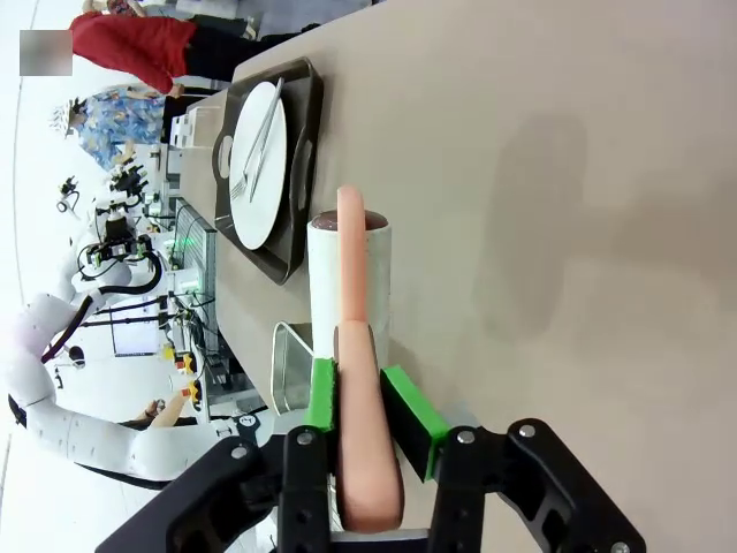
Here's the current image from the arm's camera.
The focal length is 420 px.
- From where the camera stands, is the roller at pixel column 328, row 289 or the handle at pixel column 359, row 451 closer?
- The closer one is the handle.
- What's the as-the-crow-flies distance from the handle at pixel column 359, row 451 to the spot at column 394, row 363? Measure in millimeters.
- approx 274 millimeters
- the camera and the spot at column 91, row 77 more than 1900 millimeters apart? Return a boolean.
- true
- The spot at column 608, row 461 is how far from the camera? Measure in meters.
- Close to 0.209 meters.
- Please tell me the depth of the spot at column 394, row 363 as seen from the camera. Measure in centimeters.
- Around 38.1 centimeters.
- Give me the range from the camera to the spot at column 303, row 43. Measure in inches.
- Its depth is about 20.0 inches.
